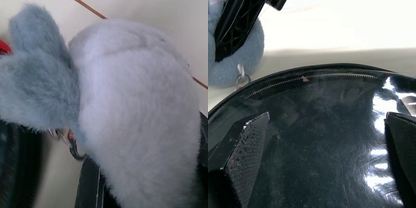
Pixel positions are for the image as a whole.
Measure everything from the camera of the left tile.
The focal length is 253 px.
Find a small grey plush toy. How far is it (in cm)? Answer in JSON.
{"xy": [133, 125], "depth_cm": 5.7}
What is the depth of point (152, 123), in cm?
5.8
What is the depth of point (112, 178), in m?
0.060
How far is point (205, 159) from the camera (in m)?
0.063
